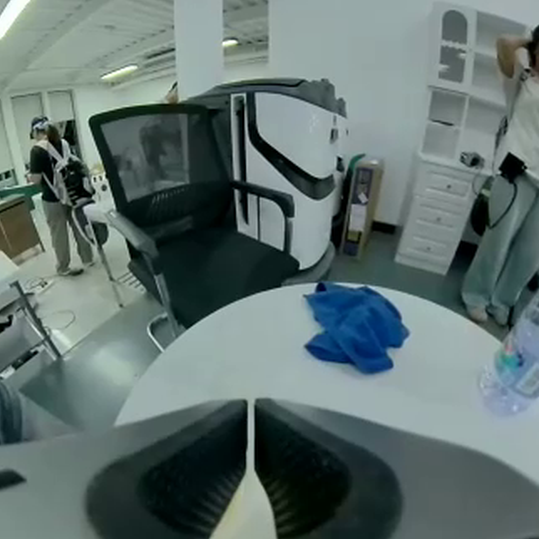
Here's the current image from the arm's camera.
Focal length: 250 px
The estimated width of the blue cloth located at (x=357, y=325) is 10.5 centimetres.
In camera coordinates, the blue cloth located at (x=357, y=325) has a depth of 26.2 centimetres.
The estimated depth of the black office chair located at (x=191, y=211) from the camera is 98.3 centimetres.
